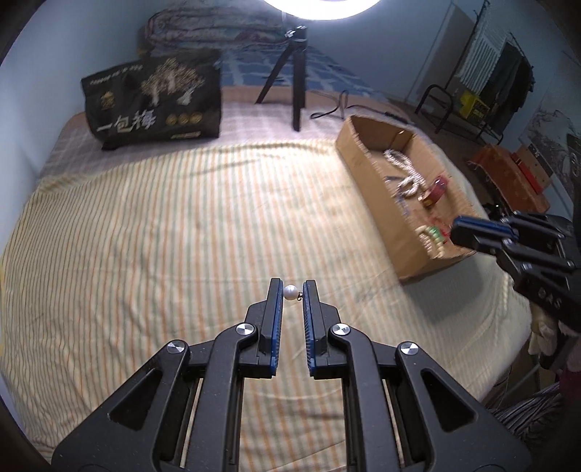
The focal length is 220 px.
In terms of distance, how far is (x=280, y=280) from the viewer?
0.12m

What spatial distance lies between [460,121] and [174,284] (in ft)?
9.84

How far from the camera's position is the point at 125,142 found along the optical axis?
278 millimetres

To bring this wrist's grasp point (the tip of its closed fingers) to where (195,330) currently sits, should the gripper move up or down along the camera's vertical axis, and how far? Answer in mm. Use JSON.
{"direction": "down", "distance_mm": 57}

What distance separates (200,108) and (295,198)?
199mm

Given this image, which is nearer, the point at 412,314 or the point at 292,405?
the point at 292,405

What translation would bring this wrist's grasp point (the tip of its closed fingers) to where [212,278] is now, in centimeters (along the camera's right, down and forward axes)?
(-7.6, 1.4, 7.5)

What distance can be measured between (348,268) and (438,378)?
19.3 cm

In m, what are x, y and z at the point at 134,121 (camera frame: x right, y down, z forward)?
(-0.245, -0.168, 0.256)

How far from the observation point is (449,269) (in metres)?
0.27

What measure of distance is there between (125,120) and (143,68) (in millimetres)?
90

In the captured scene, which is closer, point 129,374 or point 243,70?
point 129,374

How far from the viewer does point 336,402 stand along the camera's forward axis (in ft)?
0.52

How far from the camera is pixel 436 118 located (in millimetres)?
1750

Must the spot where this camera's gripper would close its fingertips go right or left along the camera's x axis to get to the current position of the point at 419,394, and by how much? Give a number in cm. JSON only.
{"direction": "right", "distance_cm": 3.8}

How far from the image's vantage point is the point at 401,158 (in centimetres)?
38.9

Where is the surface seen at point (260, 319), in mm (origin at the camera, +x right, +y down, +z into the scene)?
(-12, 37, 86)

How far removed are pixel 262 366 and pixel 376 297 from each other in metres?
0.20

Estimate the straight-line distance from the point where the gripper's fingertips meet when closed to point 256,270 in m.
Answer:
0.10

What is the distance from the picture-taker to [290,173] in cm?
30.8

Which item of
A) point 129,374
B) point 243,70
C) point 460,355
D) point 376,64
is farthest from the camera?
point 376,64

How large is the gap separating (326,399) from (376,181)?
246 millimetres

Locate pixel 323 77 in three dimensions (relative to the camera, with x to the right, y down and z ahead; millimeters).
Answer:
(121, -567, 692)

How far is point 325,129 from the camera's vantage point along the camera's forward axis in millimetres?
406

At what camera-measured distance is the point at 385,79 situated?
1576 millimetres

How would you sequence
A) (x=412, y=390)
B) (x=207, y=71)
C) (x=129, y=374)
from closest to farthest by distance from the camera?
1. (x=412, y=390)
2. (x=129, y=374)
3. (x=207, y=71)

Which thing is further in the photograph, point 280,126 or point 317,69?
point 317,69
